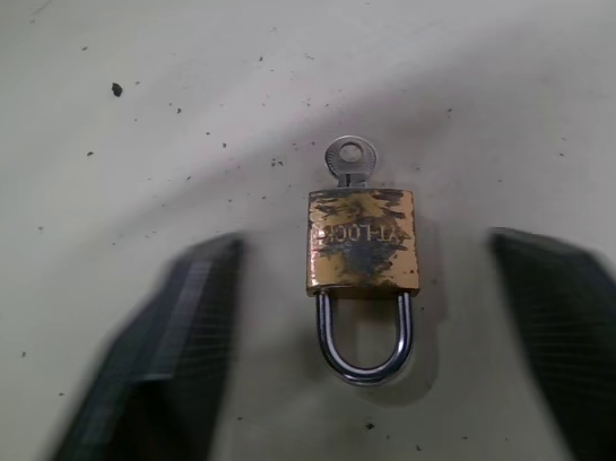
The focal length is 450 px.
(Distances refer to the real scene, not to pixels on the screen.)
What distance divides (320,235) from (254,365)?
3.1cm

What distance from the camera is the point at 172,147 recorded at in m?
0.117

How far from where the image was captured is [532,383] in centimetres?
8.9

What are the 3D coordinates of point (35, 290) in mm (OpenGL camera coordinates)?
(-64, -14, -106)

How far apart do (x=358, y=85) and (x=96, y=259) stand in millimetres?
80

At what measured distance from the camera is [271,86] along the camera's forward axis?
0.121m

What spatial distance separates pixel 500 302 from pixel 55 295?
0.101m

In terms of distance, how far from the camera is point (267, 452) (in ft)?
0.295

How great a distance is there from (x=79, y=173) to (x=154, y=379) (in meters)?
0.074

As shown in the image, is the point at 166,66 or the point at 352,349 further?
the point at 166,66

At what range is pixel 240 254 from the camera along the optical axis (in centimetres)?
10.5

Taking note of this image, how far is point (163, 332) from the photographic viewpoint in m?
0.068

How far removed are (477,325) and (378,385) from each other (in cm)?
2.5

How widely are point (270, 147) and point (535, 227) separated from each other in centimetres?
6.7

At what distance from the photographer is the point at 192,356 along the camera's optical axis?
7.0cm

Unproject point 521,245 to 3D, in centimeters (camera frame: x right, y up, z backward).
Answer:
(4.0, -0.3, -8.3)

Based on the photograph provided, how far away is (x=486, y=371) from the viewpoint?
9.2cm

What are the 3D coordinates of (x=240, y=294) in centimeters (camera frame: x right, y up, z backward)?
(-1.5, -1.4, -10.1)

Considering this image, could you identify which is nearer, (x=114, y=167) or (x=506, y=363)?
(x=506, y=363)

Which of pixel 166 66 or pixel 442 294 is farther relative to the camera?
pixel 166 66

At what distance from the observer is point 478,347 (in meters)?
0.094
